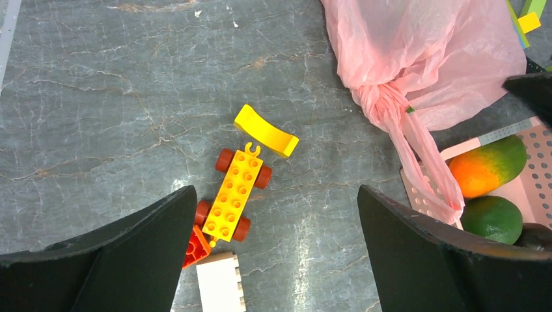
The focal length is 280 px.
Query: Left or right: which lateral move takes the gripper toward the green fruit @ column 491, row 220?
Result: right
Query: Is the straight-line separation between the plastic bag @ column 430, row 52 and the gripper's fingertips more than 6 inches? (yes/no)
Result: yes
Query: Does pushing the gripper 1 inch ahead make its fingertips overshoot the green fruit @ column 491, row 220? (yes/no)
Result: no
